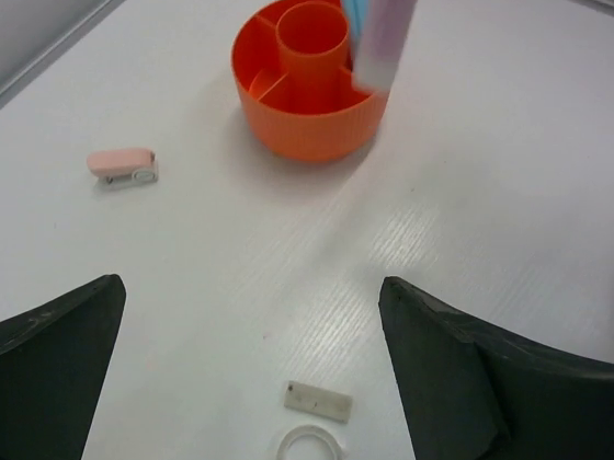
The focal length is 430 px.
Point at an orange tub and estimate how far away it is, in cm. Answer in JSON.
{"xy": [295, 133], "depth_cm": 37.3}
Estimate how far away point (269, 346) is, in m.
0.38
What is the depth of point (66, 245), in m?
0.44
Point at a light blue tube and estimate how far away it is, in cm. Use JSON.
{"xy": [354, 7], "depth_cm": 35.5}
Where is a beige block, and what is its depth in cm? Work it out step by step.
Position in the image: (318, 400)
Edge pixels: (285, 393), (350, 411)
Apparent size = √((350 − 285)² + (411 − 393)²) = 67 px
Physical size ≈ 5.5 cm
Distance from the camera = focal length × physical size ÷ apparent size = 430 × 5.5 ÷ 67 = 35.3 cm
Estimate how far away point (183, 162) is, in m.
0.46
